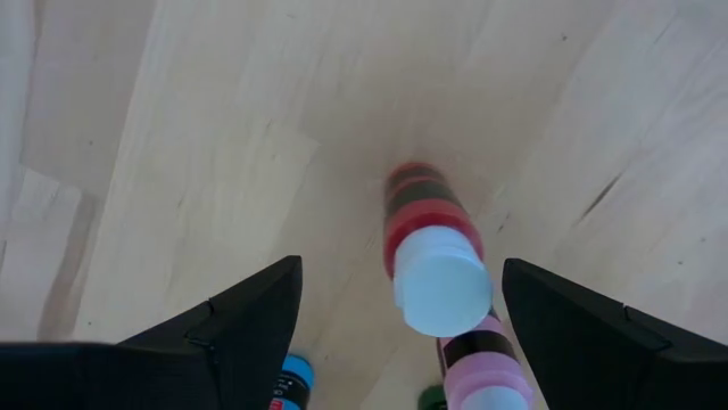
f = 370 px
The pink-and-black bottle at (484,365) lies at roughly 14.5 centimeters from the camera.
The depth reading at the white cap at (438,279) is 10.0 centimeters.
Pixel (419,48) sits 17.1 centimeters from the camera.
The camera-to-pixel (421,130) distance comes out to 18.3 centimeters.
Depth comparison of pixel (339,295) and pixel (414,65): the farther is pixel (339,295).
